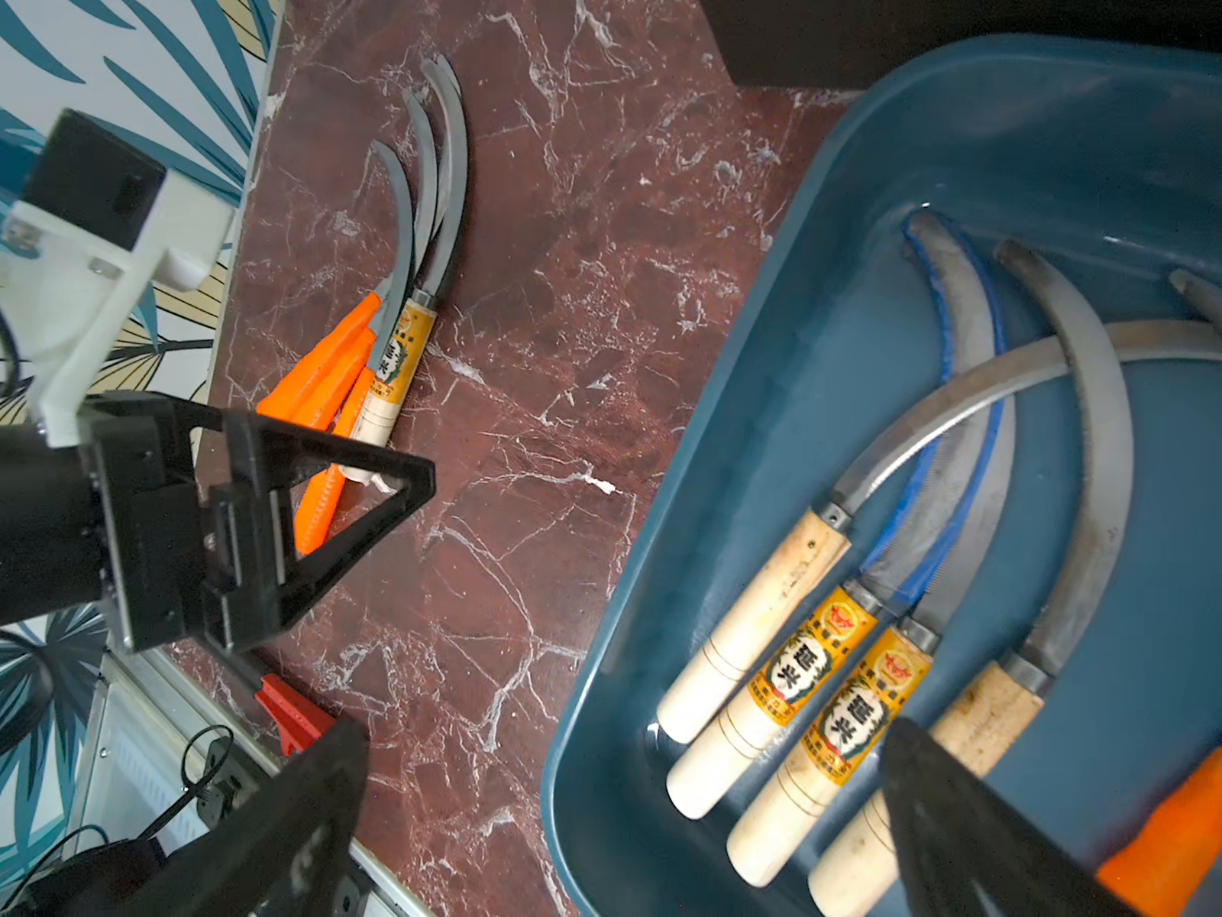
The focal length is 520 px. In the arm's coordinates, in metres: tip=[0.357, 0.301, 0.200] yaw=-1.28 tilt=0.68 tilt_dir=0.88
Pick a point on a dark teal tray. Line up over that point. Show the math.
Dark teal tray: at (1147, 160)
Spot straight below the gripper: (760, 599)
Offset right in the image ≈ 0.134 m
Offset up in the image ≈ 0.150 m
Image right, in the arm's axes = (cos(yaw), sin(yaw)) = (cos(-1.28), sin(-1.28)) = (0.287, -0.958)
Image up, in the arm's axes = (-sin(yaw), cos(yaw)) = (0.958, 0.287)
Move = offset right × image right + offset up × image up = 0.134 × (0.287, -0.958) + 0.150 × (0.958, 0.287) = (0.182, -0.085) m
Goal = tip + move = (0.357, 0.301) + (0.182, -0.085) = (0.539, 0.216) m
Distance to move = √(0.182² + (-0.085)²) = 0.201 m
Lined up before the move (within 0.02 m)? 0.201 ≥ 0.02, so no
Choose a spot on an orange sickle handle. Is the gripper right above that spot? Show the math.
Orange sickle handle: at (1158, 870)
Spot straight below the gripper: (760, 599)
Offset right in the image ≈ 0.140 m
Offset up in the image ≈ -0.083 m
Image right, in the arm's axes = (cos(yaw), sin(yaw)) = (cos(-1.28), sin(-1.28)) = (0.287, -0.958)
Image up, in the arm's axes = (-sin(yaw), cos(yaw)) = (0.958, 0.287)
Move = offset right × image right + offset up × image up = 0.140 × (0.287, -0.958) + (-0.083) × (0.958, 0.287) = (-0.039, -0.158) m
Goal = tip + move = (0.357, 0.301) + (-0.039, -0.158) = (0.318, 0.143) m
Distance to move = √((-0.039)² + (-0.158)²) = 0.163 m
Lined up (within 0.02 m)? 0.163 ≥ 0.02, so no
